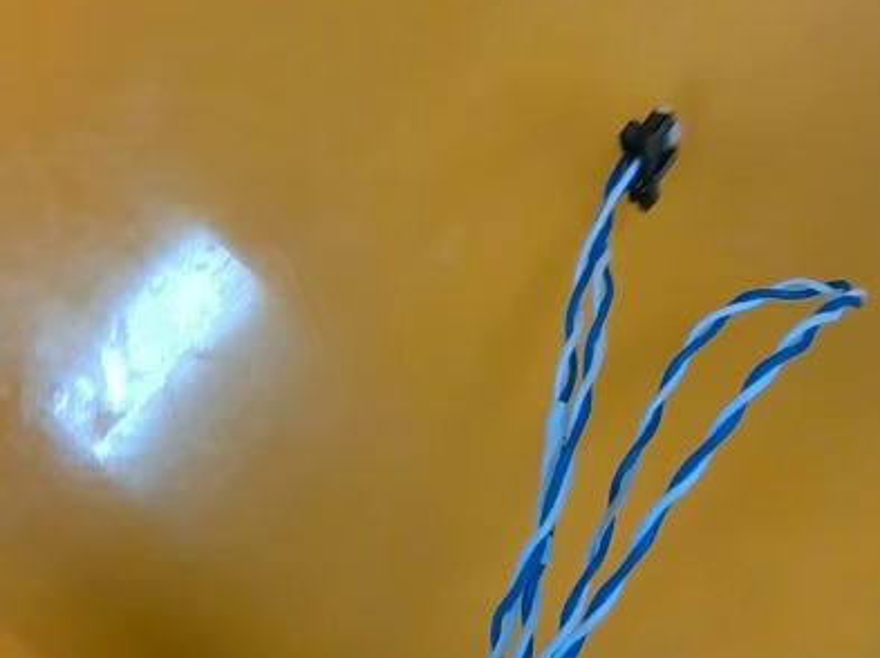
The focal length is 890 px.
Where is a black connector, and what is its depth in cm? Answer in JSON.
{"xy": [654, 146], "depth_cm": 14.0}
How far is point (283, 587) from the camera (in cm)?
17.4
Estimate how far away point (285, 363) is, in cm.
15.9
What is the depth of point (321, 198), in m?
0.149
